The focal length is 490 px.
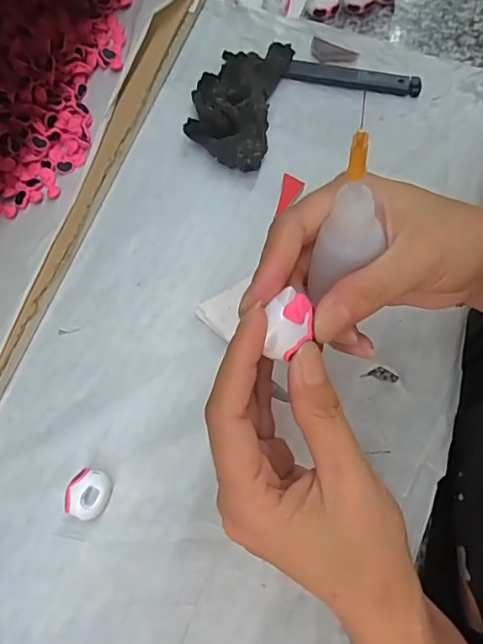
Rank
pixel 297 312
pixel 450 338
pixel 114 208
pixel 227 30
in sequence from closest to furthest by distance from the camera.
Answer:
pixel 297 312
pixel 450 338
pixel 114 208
pixel 227 30

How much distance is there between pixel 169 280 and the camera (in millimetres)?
322

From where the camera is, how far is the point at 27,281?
0.995 feet

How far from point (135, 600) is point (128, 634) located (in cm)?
1.5

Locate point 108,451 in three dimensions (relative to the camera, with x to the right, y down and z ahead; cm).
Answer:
(-7.6, 7.5, 28.2)

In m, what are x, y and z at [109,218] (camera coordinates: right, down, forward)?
(-0.091, -0.072, 0.337)

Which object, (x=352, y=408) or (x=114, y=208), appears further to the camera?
(x=114, y=208)

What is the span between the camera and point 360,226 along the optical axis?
0.576 feet

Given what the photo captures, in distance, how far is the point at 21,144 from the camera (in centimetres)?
33.4

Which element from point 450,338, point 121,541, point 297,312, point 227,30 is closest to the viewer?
point 297,312

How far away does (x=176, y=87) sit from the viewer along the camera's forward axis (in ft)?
1.25

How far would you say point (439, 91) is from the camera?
37.5cm

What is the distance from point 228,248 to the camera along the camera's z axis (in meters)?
0.33

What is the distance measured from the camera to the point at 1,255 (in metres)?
0.31

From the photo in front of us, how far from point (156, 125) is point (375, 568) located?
32.2 cm

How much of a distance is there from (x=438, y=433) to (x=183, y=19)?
35.3cm

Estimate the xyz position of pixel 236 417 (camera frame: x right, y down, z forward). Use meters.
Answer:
(-0.002, 0.032, 0.165)

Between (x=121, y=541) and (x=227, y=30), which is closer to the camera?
(x=121, y=541)

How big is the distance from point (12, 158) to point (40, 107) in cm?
4.1

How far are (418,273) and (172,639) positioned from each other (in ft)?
0.71

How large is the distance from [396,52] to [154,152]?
0.21m

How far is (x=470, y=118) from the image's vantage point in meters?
0.37

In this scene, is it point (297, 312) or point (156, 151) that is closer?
point (297, 312)
